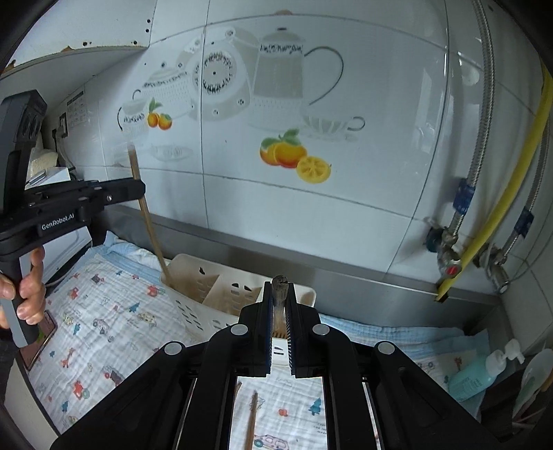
(1) What's the camera depth reading for the point at x=343, y=267 (centimeters)? A rough figure will do. Use a full sentence.
Solution: The point at x=343, y=267 has a depth from the camera of 33 cm.
(2) Depth estimate for the holder seen at x=221, y=294, please. Report lengths in centimeters. A rough figure will do. Use a full sentence.
Solution: By my estimate, the holder seen at x=221, y=294 is 28 cm from the camera.
(3) checking depth order, the point at x=366, y=95 or the point at x=344, y=219 nearer the camera? Use a full sentence.
Solution: Between the point at x=366, y=95 and the point at x=344, y=219, the one closer to the camera is the point at x=366, y=95.
(4) Compare the depth of the point at x=370, y=140 and the point at x=352, y=330; which is closer to the camera? Use a full sentence.
Solution: Out of the point at x=370, y=140 and the point at x=352, y=330, closest to the camera is the point at x=370, y=140.
(5) What's the range from the camera to the point at x=238, y=165 (centimeters)? A rough figure will do. Use a full sentence.
Solution: Looking through the camera, the point at x=238, y=165 is about 30 cm away.
(6) Checking: how far is the point at x=243, y=284 from the holder seen at x=221, y=294 (centimeters)? A rough figure will do. Use a full sentence.
Solution: The direct distance between the point at x=243, y=284 and the holder seen at x=221, y=294 works out to 4 cm.
